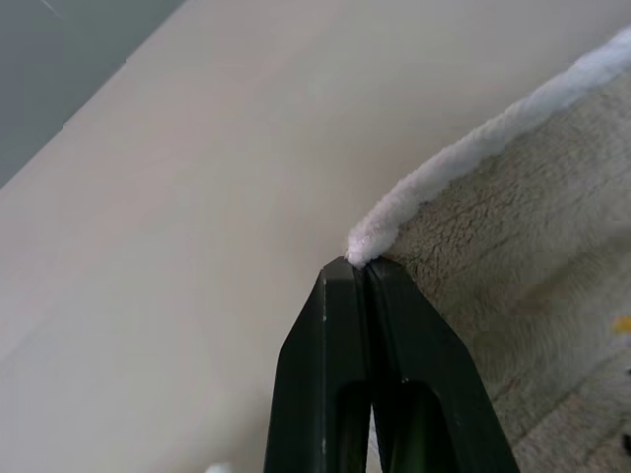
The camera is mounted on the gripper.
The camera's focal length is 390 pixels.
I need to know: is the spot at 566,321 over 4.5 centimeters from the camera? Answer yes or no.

Yes.

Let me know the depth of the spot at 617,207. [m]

About 0.091 meters from the camera.

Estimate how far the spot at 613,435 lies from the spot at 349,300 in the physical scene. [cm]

roughly 7.3 centimeters

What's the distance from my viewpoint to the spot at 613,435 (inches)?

Maybe 3.5 inches.

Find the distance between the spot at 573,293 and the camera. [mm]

Looks like 94 millimeters.

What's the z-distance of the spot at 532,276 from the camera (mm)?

Maybe 94 millimeters.

